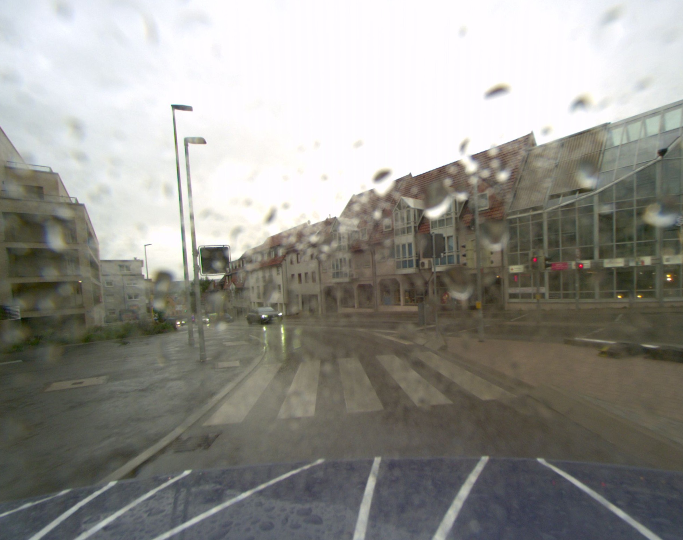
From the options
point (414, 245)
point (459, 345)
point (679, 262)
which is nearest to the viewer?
point (459, 345)

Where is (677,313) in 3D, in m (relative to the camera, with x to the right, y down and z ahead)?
(16.11, 2.04, 13.24)

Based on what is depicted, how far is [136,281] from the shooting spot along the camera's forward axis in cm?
6732

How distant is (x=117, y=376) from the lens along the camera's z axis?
8213 mm

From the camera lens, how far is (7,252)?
2948 cm

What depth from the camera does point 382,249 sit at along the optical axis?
1200 inches

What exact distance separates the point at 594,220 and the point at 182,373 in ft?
69.1

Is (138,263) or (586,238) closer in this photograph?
(586,238)

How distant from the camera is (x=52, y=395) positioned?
264 inches

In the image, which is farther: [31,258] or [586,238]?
[31,258]

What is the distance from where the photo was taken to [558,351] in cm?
722

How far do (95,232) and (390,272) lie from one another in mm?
40300

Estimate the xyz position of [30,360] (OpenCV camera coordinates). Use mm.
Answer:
(-14025, 4198, 16011)

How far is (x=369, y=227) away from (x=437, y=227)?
31.2 feet

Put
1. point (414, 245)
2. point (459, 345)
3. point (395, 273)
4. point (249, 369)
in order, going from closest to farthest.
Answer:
point (249, 369) < point (459, 345) < point (414, 245) < point (395, 273)

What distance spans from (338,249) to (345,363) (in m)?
27.3

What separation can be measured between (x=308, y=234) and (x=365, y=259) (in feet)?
47.0

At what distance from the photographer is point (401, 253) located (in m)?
27.5

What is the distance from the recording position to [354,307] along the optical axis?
34.2m

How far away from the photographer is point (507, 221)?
810 inches

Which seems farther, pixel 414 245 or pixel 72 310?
pixel 72 310

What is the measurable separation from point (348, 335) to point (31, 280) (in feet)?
101

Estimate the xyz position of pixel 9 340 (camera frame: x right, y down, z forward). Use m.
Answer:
(-19.44, 4.27, 21.10)
